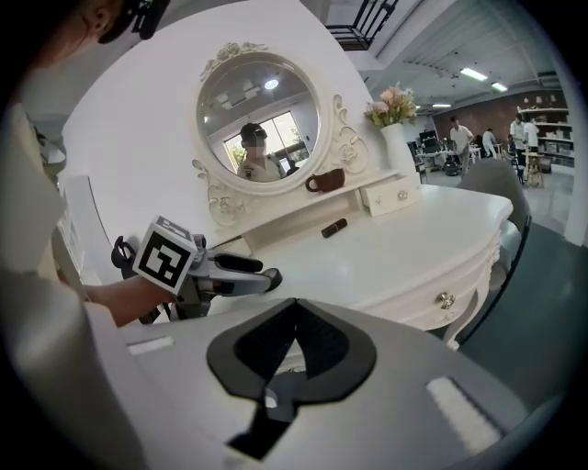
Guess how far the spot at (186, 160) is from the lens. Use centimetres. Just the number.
45.2

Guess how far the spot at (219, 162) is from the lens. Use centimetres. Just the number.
46.3

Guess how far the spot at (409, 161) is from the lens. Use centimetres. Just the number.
37.5

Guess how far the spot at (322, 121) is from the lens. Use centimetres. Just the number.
41.2

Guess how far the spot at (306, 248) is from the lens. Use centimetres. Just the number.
34.2

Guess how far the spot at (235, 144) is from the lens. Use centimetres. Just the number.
47.2

